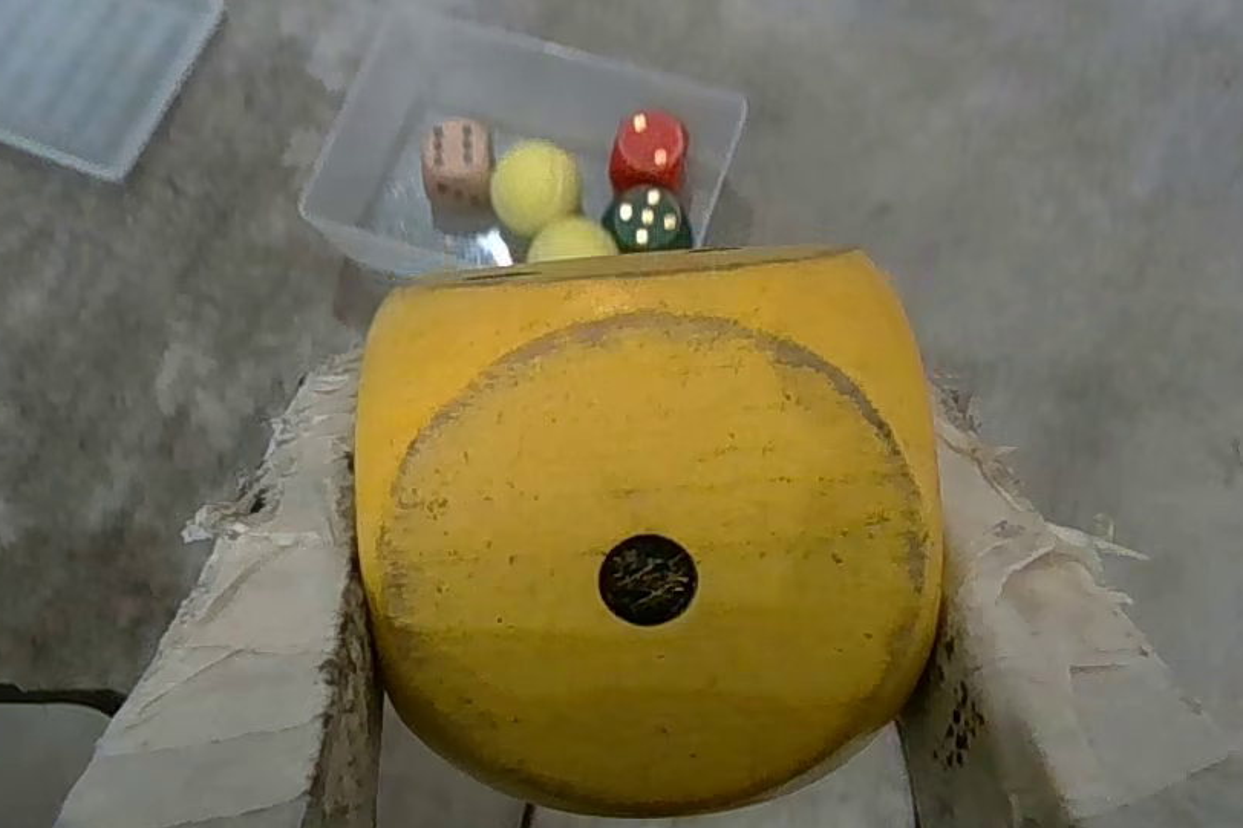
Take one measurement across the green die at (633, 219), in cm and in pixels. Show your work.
Real size ≈ 5.6 cm
Endpoints: (602, 221), (686, 216)
Apparent size = √((686 - 602)² + (221 - 216)²) = 84 px
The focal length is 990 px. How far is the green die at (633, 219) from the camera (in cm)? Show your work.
Depth = focal length · real size / apparent size = 990 · 5.6 / 84 = 66.0 cm
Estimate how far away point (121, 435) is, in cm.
70.4
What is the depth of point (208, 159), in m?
0.76
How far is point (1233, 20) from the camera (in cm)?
73.4
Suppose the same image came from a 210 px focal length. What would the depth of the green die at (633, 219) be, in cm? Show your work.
Depth = focal length · real size / apparent size = 210 · 5.6 / 84 = 14.0 cm
